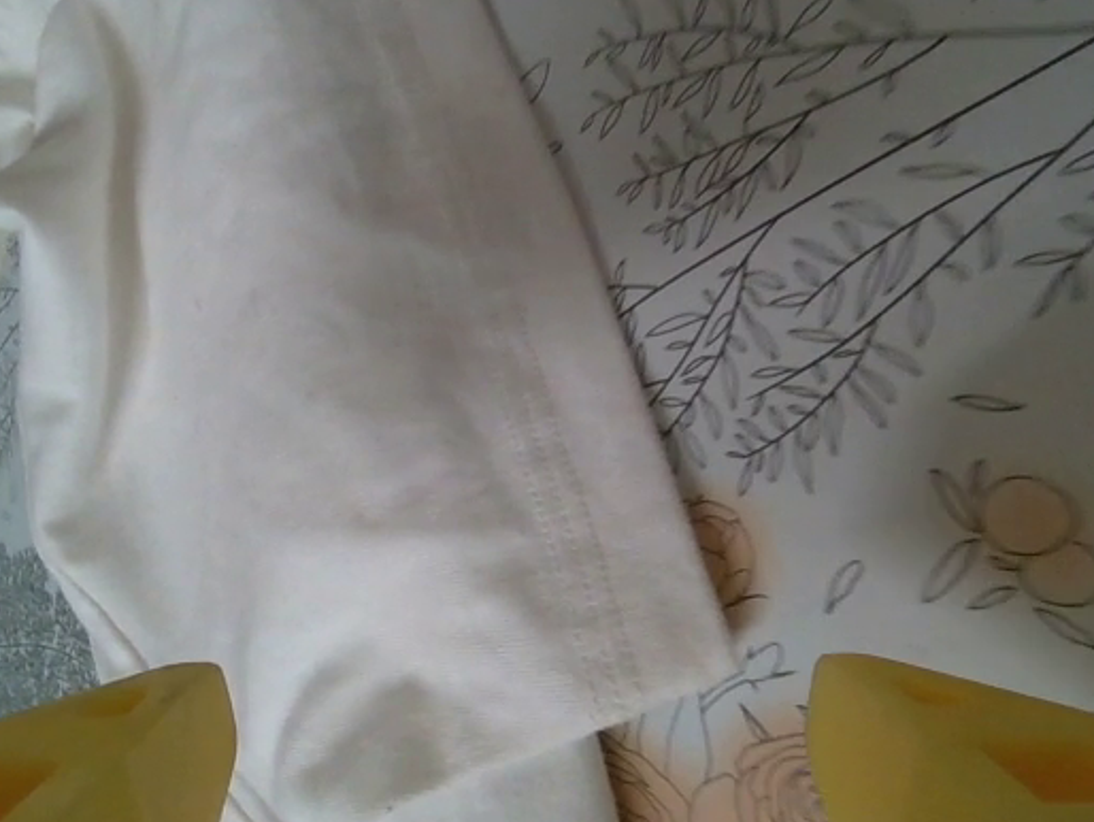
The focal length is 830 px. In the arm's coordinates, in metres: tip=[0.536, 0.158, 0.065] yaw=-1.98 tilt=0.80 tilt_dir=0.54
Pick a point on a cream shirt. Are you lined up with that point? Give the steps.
Cream shirt: pixel (313, 339)
Going straight down, the gripper lands at: (687, 617)
Gap right in the image ≈ -0.067 m
Gap up in the image ≈ 0.044 m
Image right, in the arm's axes = (cos(yaw), sin(yaw)) = (cos(-1.98), sin(-1.98)) = (-0.398, -0.917)
Image up, in the arm's axes = (-sin(yaw), cos(yaw)) = (0.917, -0.398)
Move = gap right * image right + gap up * image up = -0.067 * (-0.398, -0.917) + 0.044 * (0.917, -0.398) = (0.067, 0.044) m
Target = tip + move = (0.536, 0.158) + (0.067, 0.044) = (0.603, 0.202) m
Distance to move = sqrt(0.067^2 + 0.044^2) = 0.080 m
Lined up (within 0.02 m)? 0.080 >= 0.02, so no
